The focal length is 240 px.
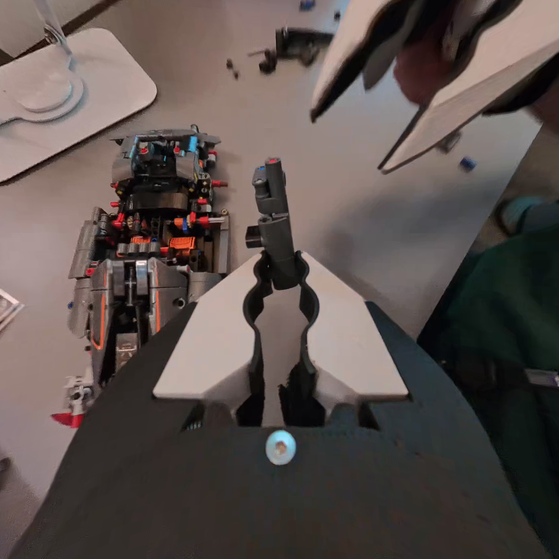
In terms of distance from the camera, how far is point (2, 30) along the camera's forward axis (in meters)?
0.339

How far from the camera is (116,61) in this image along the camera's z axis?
0.318 meters

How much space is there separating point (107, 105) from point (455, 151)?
422mm

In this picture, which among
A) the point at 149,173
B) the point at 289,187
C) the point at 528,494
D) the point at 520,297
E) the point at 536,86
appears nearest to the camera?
the point at 536,86

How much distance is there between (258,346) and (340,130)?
1.002 ft

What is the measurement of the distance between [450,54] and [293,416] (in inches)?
10.52

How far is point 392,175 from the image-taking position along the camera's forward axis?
0.899ft

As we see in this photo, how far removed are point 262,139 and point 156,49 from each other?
0.209 m

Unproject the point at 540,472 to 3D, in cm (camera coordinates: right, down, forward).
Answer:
(13.9, 10.3, 12.8)

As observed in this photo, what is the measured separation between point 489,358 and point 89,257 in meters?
0.310

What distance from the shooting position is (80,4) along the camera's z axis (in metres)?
0.354

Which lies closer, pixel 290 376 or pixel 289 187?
pixel 290 376

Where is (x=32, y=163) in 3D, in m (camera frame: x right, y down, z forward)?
(-0.277, -0.131, 0.275)

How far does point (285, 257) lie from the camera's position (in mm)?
134

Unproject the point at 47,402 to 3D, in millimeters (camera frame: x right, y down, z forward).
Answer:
(-201, 107, 214)

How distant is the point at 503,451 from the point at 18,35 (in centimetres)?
68.5

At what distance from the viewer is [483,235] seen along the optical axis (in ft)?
3.535

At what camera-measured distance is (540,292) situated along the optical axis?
16.3cm

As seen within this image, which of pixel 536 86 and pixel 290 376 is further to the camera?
pixel 290 376

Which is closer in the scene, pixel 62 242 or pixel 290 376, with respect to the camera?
pixel 290 376

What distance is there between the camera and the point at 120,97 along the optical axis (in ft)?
0.991

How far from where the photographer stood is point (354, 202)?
0.265 meters

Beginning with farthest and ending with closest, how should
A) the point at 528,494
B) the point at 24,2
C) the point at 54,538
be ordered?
1. the point at 24,2
2. the point at 528,494
3. the point at 54,538
